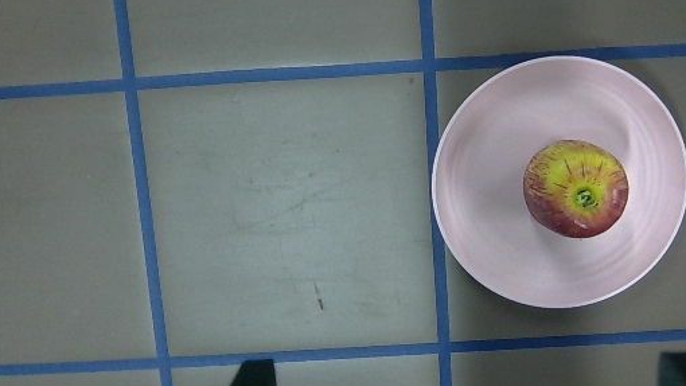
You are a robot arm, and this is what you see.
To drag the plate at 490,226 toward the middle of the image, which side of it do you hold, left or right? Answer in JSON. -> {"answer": "left"}
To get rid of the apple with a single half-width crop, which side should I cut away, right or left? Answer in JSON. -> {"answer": "right"}
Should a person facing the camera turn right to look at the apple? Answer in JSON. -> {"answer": "no"}
